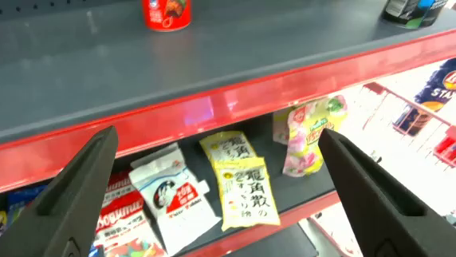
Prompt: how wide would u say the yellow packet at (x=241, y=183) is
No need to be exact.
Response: I'd say 13 cm.

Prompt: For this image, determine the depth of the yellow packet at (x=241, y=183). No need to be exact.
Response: Looks like 65 cm.

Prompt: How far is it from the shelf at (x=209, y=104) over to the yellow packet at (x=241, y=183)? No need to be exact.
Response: Roughly 43 cm in a straight line.

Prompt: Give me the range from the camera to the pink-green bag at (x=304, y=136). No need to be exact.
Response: 61 cm, roughly.

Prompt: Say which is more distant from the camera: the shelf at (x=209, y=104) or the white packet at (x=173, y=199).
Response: That's the white packet.

